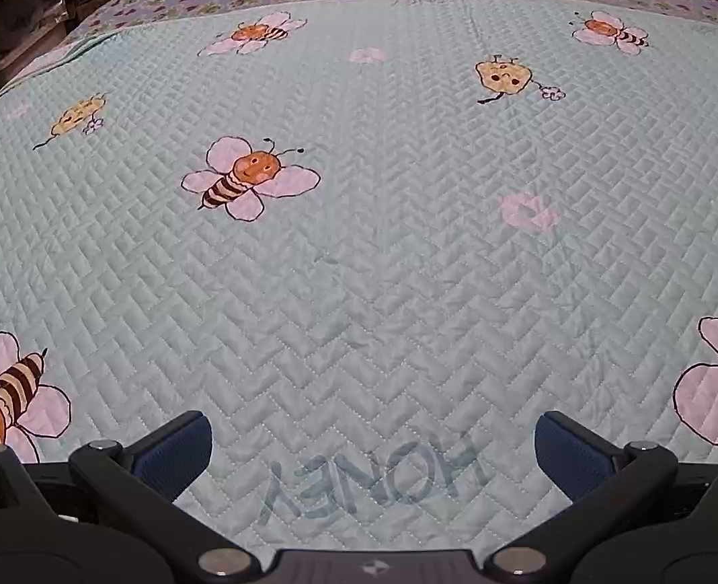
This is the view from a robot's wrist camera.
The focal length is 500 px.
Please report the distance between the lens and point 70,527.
61 mm.

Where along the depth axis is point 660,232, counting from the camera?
378 mm.

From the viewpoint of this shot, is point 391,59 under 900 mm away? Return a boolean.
True

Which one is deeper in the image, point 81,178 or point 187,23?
Point 187,23.

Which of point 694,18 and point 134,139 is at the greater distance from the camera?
Point 694,18.

